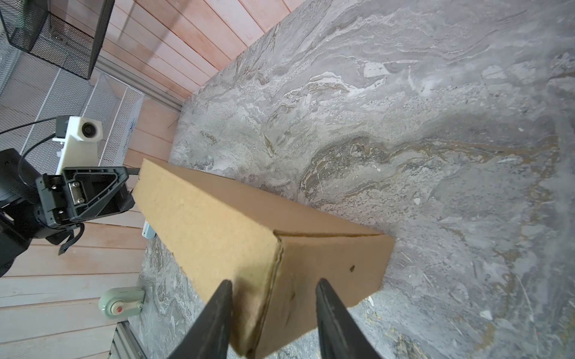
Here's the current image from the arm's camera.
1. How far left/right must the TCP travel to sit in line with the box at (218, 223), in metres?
The side offset from the fingertips to the box at (218, 223) works out to 0.031 metres left.
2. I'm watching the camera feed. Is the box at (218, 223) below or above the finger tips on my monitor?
The box at (218, 223) appears above the finger tips in the 2D image.
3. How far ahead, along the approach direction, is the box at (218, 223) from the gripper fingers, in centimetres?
Counting only the direction the gripper points, the box at (218, 223) is ahead of the jaw tips by 3.2 centimetres.
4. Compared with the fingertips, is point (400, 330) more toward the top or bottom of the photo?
Point (400, 330) is closer to the bottom edge than the fingertips.
